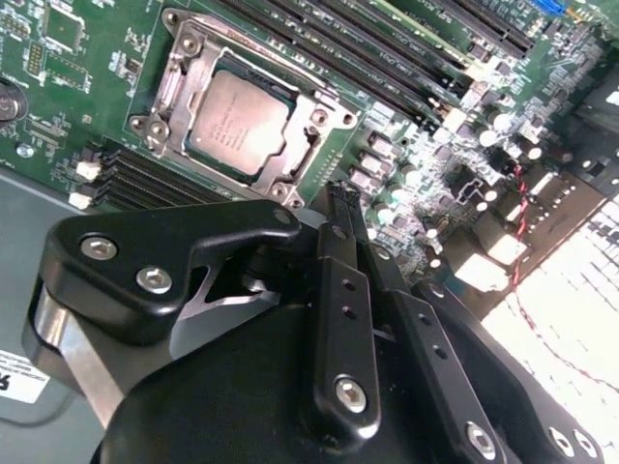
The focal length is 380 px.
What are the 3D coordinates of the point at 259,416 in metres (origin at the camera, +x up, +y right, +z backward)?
(-0.029, -0.008, -0.060)

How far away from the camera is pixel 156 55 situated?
18.3 cm

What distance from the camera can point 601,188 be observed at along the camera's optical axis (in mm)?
177

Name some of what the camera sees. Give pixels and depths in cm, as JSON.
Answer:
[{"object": "cpu cover", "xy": [178, 82], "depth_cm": 18.3}]

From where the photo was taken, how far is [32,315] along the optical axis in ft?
0.26

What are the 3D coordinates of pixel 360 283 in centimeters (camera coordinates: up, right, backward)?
(-1.4, 1.3, -9.6)

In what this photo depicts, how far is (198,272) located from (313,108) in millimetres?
117

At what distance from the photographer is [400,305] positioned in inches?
3.75

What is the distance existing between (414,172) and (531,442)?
0.14 meters

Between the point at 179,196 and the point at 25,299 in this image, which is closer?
the point at 25,299

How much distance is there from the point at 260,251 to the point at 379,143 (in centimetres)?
11.1

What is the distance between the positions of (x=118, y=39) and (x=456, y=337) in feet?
0.64

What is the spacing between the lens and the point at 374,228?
8.82 inches

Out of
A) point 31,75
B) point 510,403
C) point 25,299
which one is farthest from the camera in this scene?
point 31,75

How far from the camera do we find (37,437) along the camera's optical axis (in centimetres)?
13.2

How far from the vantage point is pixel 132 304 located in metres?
0.07

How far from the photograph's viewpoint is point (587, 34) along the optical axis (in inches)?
6.73

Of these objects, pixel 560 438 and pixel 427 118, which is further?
pixel 427 118
